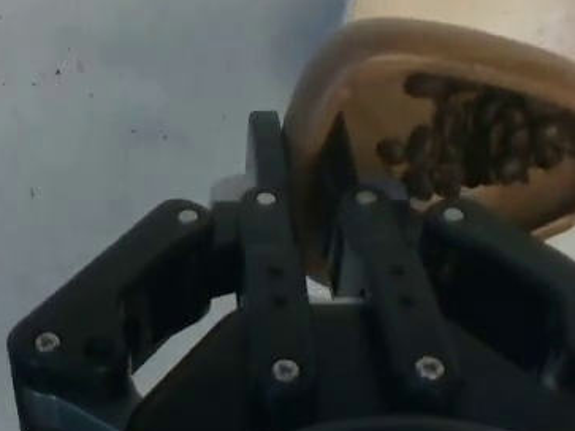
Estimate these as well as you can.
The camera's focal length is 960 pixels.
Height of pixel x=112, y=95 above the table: 0.0 cm
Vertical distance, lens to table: 38.2 cm
